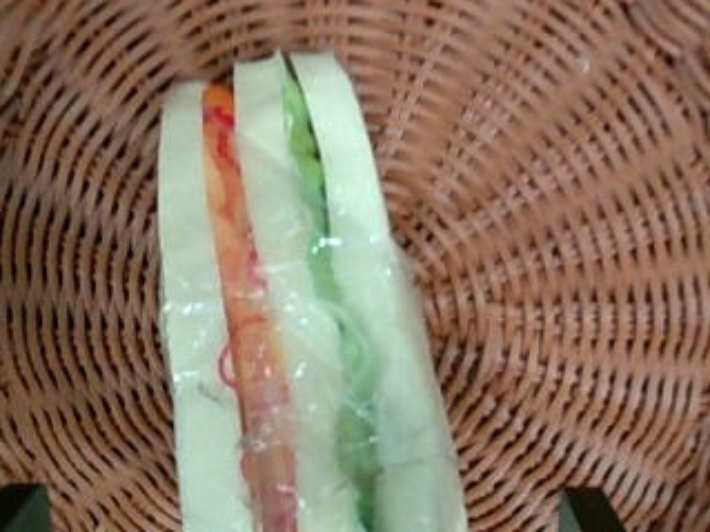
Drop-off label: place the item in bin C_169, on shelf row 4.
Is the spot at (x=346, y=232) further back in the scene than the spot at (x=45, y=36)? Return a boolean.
False
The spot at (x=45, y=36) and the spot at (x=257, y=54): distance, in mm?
58
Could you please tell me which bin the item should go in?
The item should go in bin C_169.
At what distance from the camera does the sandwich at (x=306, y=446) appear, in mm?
160
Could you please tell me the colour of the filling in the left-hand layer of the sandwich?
Orange with some red
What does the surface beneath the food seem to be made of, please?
Woven wicker
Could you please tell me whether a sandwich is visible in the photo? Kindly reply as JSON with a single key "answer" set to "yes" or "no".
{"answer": "yes"}
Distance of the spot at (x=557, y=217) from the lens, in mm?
230
